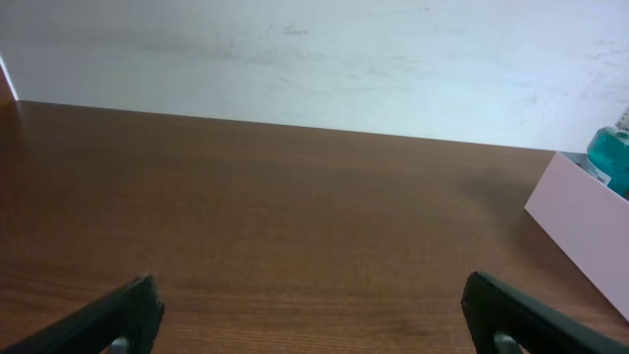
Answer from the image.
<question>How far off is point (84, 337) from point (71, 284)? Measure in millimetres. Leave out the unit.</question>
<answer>278</answer>
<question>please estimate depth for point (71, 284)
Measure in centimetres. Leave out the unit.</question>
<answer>27.8</answer>
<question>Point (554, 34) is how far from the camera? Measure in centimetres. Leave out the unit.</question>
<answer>53.0</answer>
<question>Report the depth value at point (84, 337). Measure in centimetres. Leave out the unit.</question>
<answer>6.5</answer>
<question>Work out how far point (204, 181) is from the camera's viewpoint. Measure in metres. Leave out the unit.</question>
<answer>0.432</answer>
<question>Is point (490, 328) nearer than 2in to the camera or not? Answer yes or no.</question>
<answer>no</answer>
